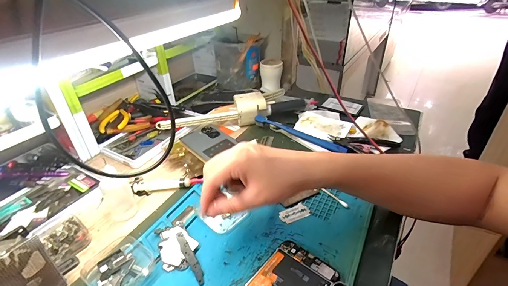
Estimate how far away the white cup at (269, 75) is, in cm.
68.6
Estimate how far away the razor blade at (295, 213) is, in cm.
38.3
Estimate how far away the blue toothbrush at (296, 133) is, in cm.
52.7
